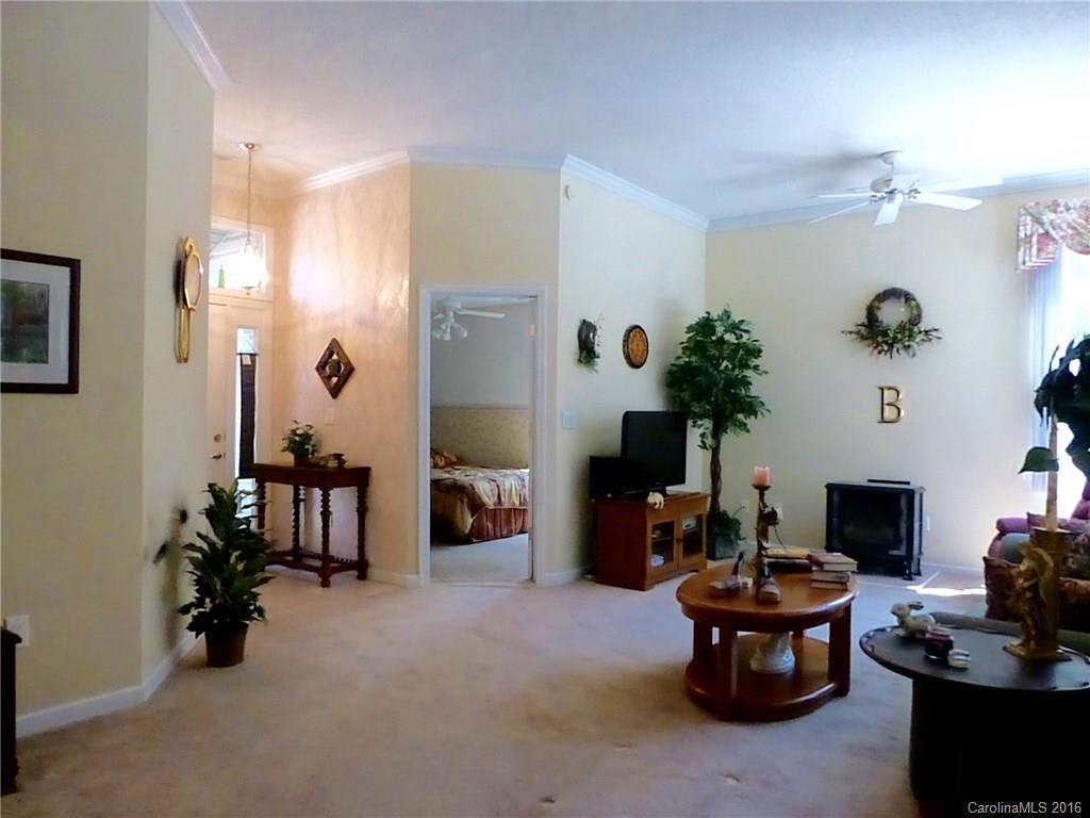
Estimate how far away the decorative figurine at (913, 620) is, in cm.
274.9
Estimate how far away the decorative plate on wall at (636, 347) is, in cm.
615.7
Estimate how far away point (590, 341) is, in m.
5.586
